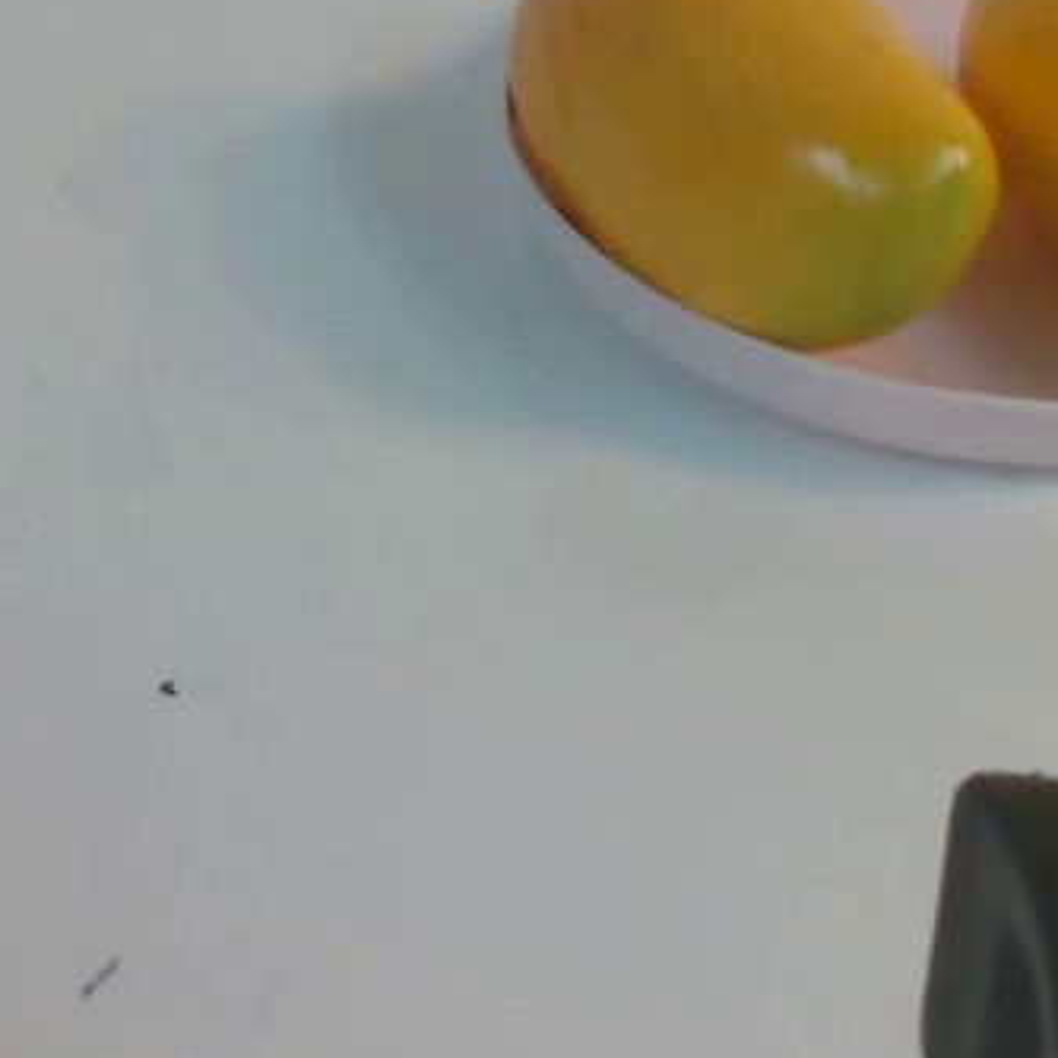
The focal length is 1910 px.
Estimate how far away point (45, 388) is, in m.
0.34
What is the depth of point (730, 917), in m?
0.26
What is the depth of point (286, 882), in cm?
26.0
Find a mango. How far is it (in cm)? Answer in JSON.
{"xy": [733, 121], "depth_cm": 29.9}
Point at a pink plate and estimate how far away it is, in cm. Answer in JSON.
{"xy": [1021, 369], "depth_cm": 33.3}
